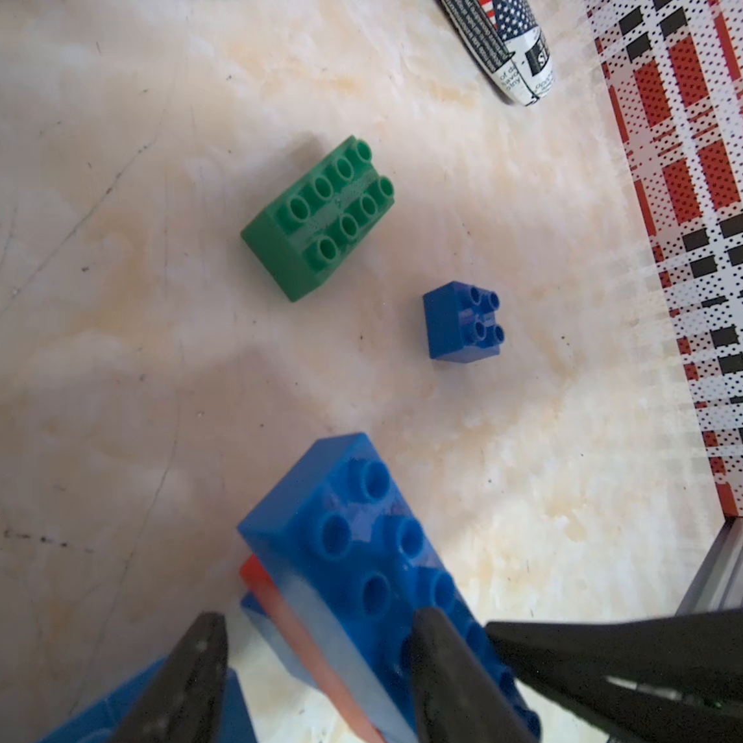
From the wrist camera view, is the long dark blue brick on the gripper's left side? Yes or no? -> No.
Sideways and up-down adjustment to point the claw at the green lego located at (319, 216)? Answer in a sentence. -> In the wrist camera view, aligning the jaws with the green lego located at (319, 216) takes a move of 0.1 inches to the right and 2.6 inches up.
How far is the small blue lego located at (462, 323) from the end effector fingertips? Answer in a sentence. -> The separation between the fingertips and the small blue lego located at (462, 323) measures 6.0 inches.
wrist camera vertical offset from the tool axis to the long dark blue brick
Answer in a sentence. -> According to the wrist camera, the long dark blue brick sits relative to the claw's center line at 0.5 inches up.
Robot, how far forward along the gripper's pointing direction is the long dark blue brick from your fingertips? Answer in a sentence. -> The approach depth from the fingertips to the long dark blue brick is about 0.5 inches.
By how much should the gripper move forward to bring its tips level with the green lego located at (319, 216)? Answer in a sentence. -> The green lego located at (319, 216) lies ahead of the gripper tips, along the gripper axis, by 4.3 inches.
